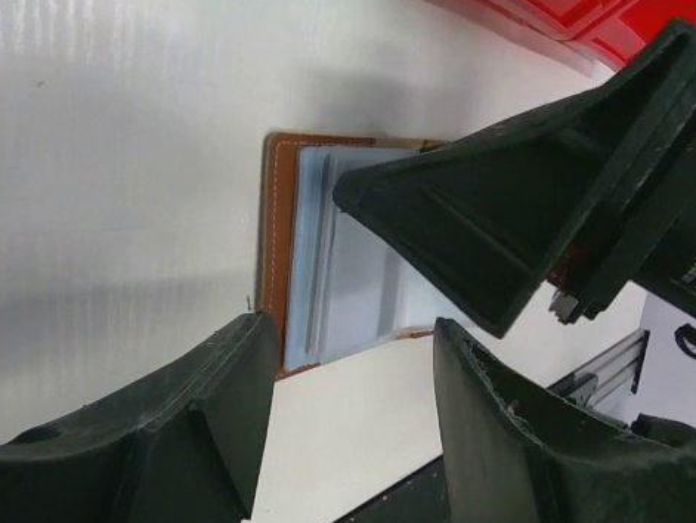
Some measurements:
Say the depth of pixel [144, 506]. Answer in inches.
3 inches
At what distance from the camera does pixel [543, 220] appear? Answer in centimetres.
18 centimetres
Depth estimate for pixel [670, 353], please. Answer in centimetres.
78 centimetres
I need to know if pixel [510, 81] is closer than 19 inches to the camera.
Yep
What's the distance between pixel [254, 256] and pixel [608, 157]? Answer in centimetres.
13 centimetres
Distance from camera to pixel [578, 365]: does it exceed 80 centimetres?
Nope
